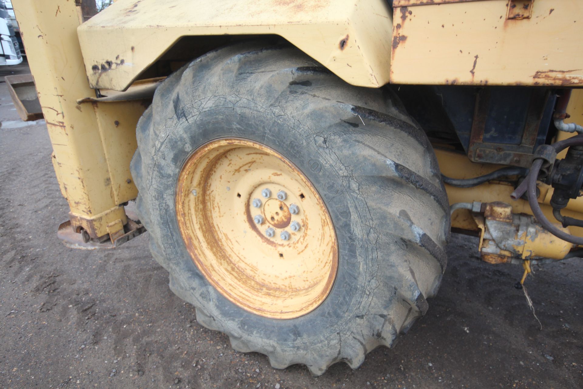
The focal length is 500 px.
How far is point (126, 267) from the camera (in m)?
2.826
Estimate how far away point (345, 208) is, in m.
1.610
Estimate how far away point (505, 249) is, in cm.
186.0
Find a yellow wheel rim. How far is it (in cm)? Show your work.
Pixel: (256, 228)
Endpoints: (199, 149), (312, 308)
Apparent size = √((312 − 199)² + (308 − 149)²) = 195 px
Actual size ≈ 79.5 cm
Depth = focal length × actual size / apparent size = 500 × 79.5 / 195 = 203.8 cm
